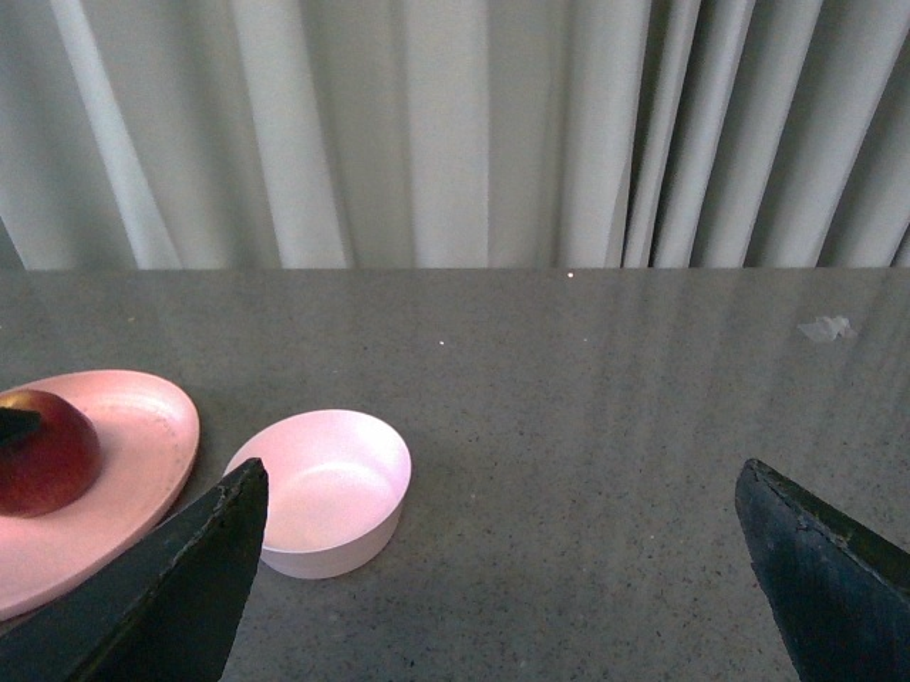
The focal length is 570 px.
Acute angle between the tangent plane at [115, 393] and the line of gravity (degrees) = 54°
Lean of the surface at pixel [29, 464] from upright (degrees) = 18°
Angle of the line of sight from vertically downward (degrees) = 58°
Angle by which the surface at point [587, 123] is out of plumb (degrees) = 4°
